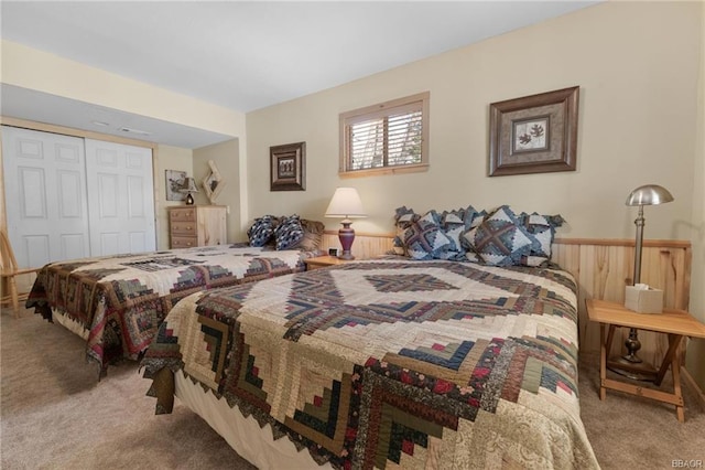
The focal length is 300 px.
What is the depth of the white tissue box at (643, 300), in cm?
162.3
